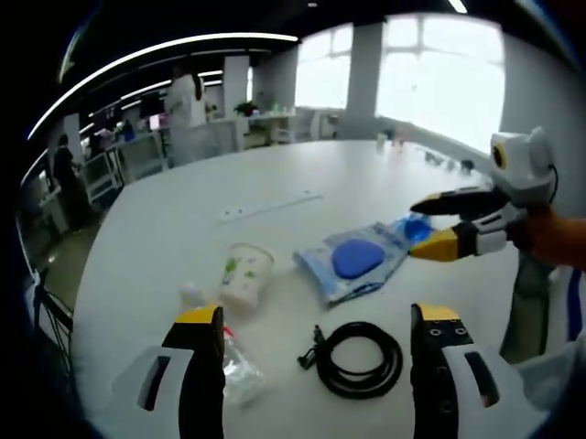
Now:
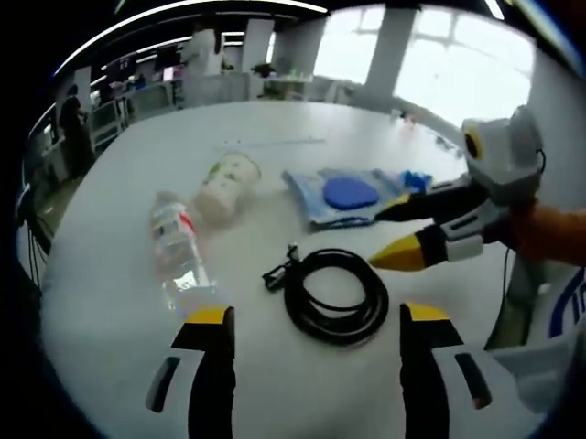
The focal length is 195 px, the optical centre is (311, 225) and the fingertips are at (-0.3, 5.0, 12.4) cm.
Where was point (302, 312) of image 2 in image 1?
[333, 379]
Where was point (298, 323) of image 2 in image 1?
[331, 388]
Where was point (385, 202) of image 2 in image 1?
[391, 259]
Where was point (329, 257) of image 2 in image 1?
[349, 329]
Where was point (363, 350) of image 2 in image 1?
[385, 400]
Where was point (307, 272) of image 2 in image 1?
[332, 346]
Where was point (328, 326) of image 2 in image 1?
[355, 386]
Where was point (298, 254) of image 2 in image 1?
[322, 335]
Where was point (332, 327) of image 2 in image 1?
[359, 388]
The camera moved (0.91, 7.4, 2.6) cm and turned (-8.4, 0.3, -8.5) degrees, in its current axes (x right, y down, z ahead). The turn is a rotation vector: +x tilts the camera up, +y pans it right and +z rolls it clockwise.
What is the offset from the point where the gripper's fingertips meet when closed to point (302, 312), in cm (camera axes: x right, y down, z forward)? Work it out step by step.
Same point in image 1: (333, 379)
Lens distortion: too large to triangulate
Estimated depth ≈ 16.9 cm
Right of the camera ≈ -0.8 cm
Down from the camera ≈ 8.1 cm
From the fingertips = (right, down, depth) - fingertips = (-0.8, 8.1, 16.9) - (-0.3, 5.0, 12.4) = (-0.5, 3.1, 4.5) cm
Would the fingertips close on that exact spot? no
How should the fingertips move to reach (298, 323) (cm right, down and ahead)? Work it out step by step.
Same point in image 1: (331, 388)
Lens distortion: too large to triangulate
Estimated depth ≈ 16.2 cm
Right of the camera ≈ -1.2 cm
Down from the camera ≈ 8.9 cm
From the fingertips = (right, down, depth) - fingertips = (-1.2, 8.9, 16.2) - (-0.3, 5.0, 12.4) = (-0.9, 3.9, 3.8) cm
Would the fingertips close on that exact spot? no
